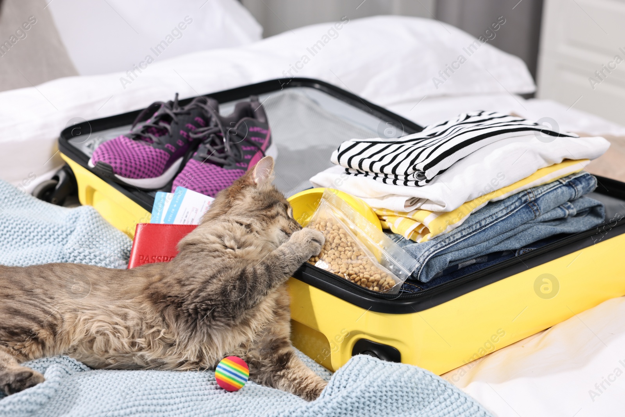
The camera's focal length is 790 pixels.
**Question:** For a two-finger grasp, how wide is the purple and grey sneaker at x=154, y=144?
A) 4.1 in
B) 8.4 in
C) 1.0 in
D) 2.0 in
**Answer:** A

